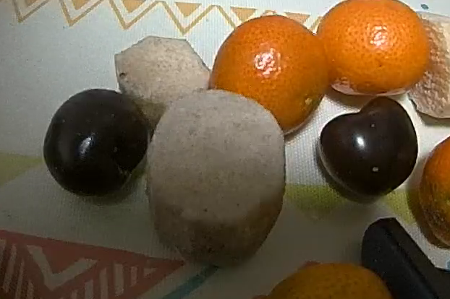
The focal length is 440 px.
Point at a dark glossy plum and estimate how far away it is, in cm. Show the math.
Position in the image: (96, 139)
Opposite edges: (63, 186), (126, 96)
Apparent size = √((126 - 63)² + (186 - 96)²) = 110 px
Physical size ≈ 2.8 cm
Distance = focal length · physical size / apparent size = 440 · 2.8 / 110 = 11.2 cm
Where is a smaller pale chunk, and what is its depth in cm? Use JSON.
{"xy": [160, 70], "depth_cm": 12.4}
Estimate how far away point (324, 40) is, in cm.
12.4
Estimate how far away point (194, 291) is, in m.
0.106
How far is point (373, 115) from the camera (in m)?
0.110
